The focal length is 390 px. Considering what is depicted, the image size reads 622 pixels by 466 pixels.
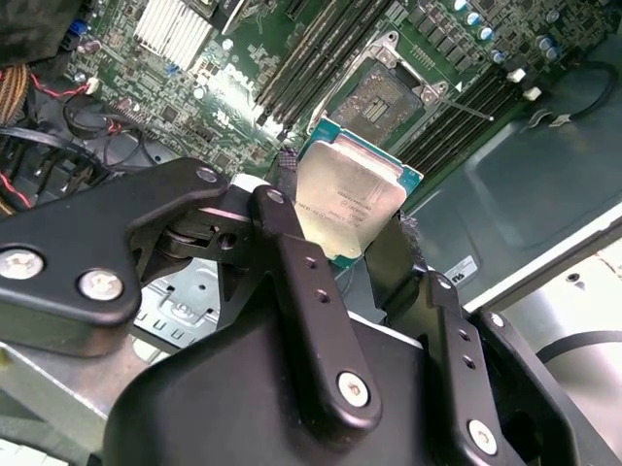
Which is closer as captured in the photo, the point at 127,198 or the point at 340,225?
the point at 127,198

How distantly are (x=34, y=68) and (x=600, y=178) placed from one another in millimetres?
378

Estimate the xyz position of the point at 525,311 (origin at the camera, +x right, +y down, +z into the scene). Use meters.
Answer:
(0.217, 0.081, 0.385)

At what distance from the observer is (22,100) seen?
0.875ft

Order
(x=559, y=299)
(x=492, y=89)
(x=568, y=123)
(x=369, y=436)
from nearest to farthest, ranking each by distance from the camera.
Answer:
(x=369, y=436), (x=568, y=123), (x=492, y=89), (x=559, y=299)

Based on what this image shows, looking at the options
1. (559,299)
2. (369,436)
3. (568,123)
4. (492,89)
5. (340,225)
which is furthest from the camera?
(559,299)

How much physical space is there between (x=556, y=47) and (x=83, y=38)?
1.176ft

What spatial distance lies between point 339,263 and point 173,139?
24.2cm

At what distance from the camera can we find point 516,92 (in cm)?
29.4

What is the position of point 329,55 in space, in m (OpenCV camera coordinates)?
(0.016, -0.133, 0.291)

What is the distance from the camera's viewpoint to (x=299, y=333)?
0.069 m

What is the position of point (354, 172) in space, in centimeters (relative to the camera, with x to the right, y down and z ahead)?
(1.6, -2.2, 14.2)

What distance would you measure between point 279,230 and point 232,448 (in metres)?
0.053

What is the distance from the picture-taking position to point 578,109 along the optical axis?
262 millimetres

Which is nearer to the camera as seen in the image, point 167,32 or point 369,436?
point 369,436

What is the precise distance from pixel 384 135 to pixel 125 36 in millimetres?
218

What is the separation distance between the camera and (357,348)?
7.1 centimetres

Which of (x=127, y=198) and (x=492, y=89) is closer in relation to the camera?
(x=127, y=198)

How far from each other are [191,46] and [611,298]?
0.448 m

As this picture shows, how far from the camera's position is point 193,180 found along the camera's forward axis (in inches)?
3.91

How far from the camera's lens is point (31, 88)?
0.952 ft

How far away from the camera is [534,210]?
9.58 inches

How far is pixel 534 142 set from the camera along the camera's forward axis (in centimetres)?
28.5
